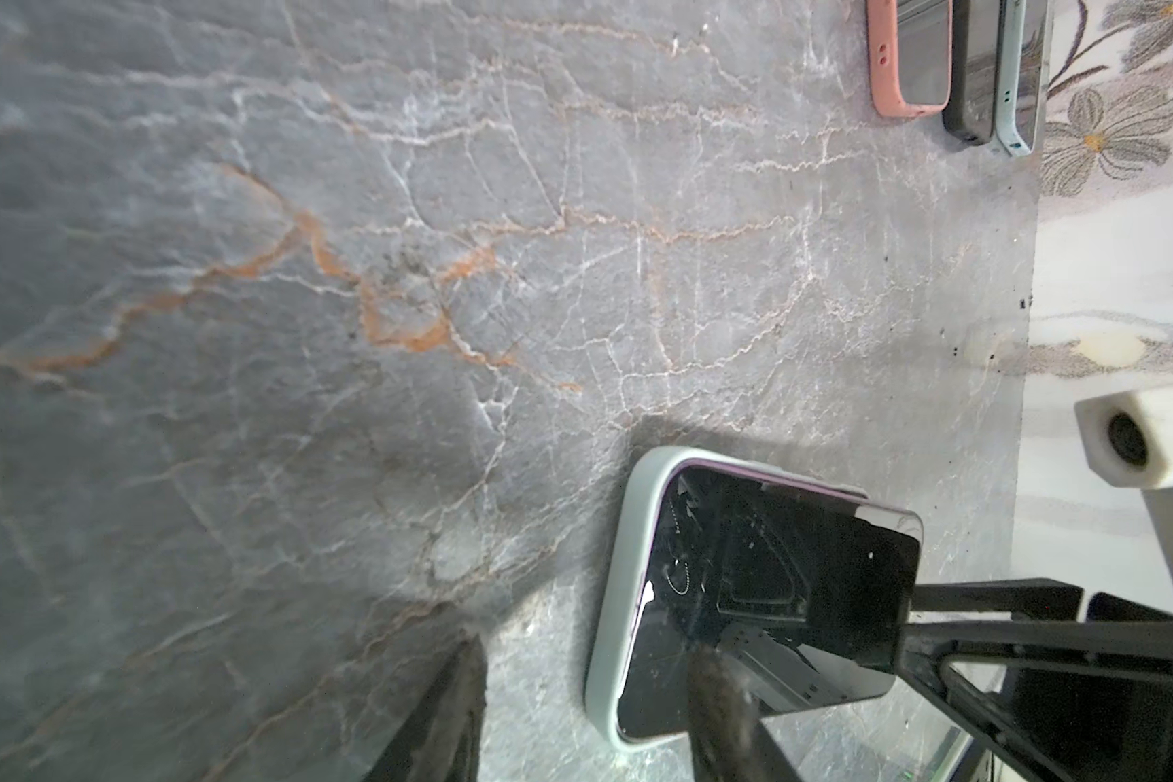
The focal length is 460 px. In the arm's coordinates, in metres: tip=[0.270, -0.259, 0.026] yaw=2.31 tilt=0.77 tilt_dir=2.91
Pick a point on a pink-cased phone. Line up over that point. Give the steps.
Pink-cased phone: pixel (882, 80)
Going straight down, the gripper lands at: (531, 628)
Offset right in the image ≈ 0.172 m
Offset up in the image ≈ 0.176 m
Image right, in the arm's axes = (cos(yaw), sin(yaw)) = (cos(2.31), sin(2.31)) = (-0.674, 0.739)
Image up, in the arm's axes = (-sin(yaw), cos(yaw)) = (-0.739, -0.674)
Move = offset right · image right + offset up · image up = 0.172 · (-0.674, 0.739) + 0.176 · (-0.739, -0.674) = (-0.246, 0.008) m
New position = tip + move = (0.270, -0.259) + (-0.246, 0.008) = (0.024, -0.251) m
Length of the move = √((-0.246)² + 0.008²) = 0.246 m
Lined up to begin with (within 0.02 m)? 0.246 ≥ 0.02, so no
